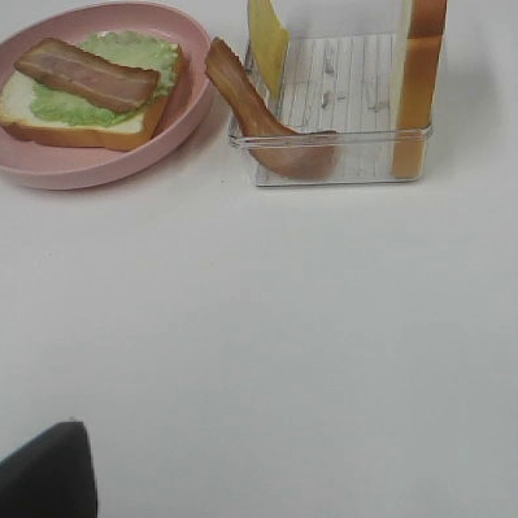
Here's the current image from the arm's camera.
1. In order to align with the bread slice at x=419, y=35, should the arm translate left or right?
Right.
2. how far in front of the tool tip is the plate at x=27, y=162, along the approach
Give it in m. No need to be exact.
0.39 metres.
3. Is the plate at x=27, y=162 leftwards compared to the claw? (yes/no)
Yes.
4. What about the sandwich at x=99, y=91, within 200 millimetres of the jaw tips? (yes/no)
No.
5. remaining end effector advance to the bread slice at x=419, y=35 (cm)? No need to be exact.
28 centimetres.
